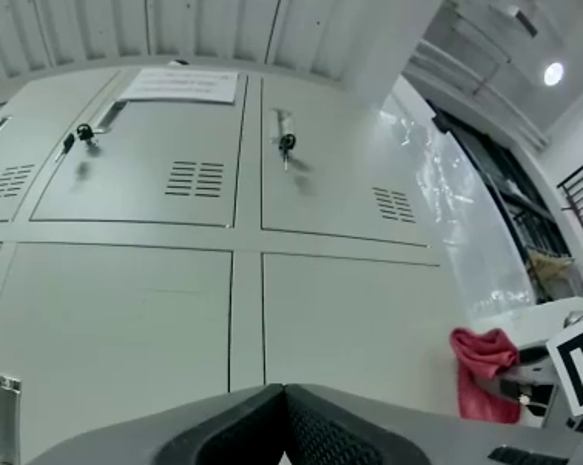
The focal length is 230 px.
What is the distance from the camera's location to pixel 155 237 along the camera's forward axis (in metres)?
0.23

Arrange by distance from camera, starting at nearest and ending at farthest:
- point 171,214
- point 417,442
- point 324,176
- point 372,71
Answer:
point 417,442
point 171,214
point 324,176
point 372,71

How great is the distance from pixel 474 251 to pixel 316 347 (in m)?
0.76

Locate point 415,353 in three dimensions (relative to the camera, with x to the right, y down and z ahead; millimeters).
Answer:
(145, 134, 229)

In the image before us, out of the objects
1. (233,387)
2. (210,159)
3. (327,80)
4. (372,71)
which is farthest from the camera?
(327,80)

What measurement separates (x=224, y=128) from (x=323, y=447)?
39.6cm

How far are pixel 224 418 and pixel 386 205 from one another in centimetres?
34.8

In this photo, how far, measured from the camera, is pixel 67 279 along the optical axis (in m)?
0.17

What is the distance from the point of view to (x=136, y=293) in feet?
0.62

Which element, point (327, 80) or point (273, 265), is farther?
point (327, 80)

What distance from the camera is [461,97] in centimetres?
313.3

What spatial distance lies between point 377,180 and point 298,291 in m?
0.24

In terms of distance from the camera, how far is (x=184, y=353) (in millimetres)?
172

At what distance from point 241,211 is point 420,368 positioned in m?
0.28

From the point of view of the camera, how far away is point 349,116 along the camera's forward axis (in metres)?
0.48

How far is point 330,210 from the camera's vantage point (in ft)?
1.02

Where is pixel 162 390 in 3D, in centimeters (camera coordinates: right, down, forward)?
(-10.7, 12.9, 14.9)

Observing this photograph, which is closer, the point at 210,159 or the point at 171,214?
the point at 171,214

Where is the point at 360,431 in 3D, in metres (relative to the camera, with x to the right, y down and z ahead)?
(0.023, 0.062, 0.056)

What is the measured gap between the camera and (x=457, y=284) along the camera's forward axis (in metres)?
0.31

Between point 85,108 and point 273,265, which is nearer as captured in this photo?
point 273,265

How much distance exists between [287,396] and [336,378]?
0.434 ft

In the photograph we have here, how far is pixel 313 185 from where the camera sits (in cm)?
32.8
